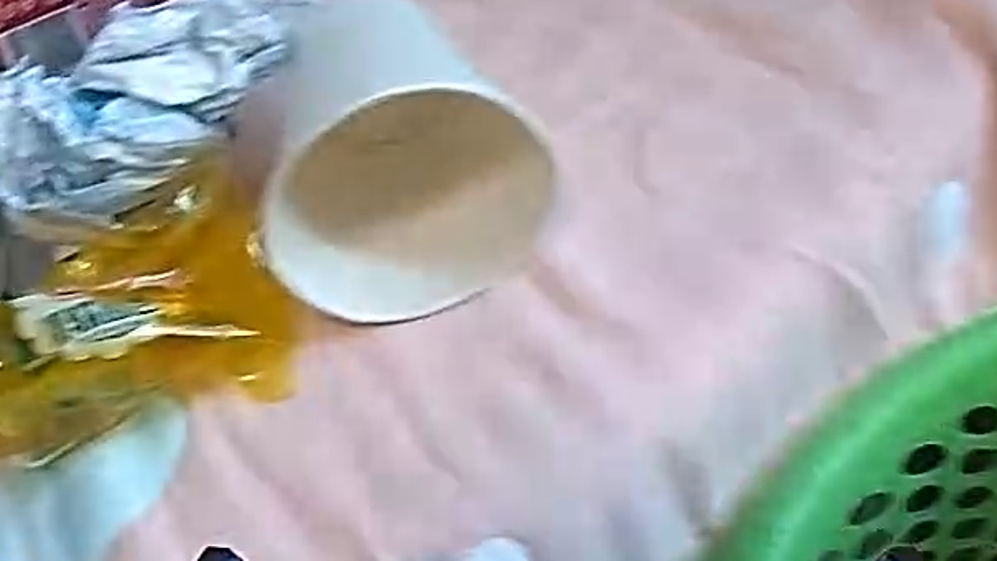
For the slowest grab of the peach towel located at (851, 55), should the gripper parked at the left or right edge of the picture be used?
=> left
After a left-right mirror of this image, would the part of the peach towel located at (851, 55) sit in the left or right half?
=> left
